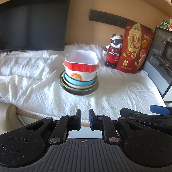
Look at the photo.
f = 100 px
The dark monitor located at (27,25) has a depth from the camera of four hundred seventy-nine millimetres.
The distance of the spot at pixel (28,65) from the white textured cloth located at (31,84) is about one hundred sixty-seven millimetres.
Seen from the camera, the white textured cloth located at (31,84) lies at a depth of four hundred sixteen millimetres.
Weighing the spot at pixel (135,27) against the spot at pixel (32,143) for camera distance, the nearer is the spot at pixel (32,143).
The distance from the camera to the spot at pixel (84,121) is three hundred thirty-six millimetres.
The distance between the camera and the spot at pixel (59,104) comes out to three hundred seventy-four millimetres.
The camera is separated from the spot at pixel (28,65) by five hundred two millimetres.
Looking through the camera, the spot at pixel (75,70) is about three hundred fifty-two millimetres away.
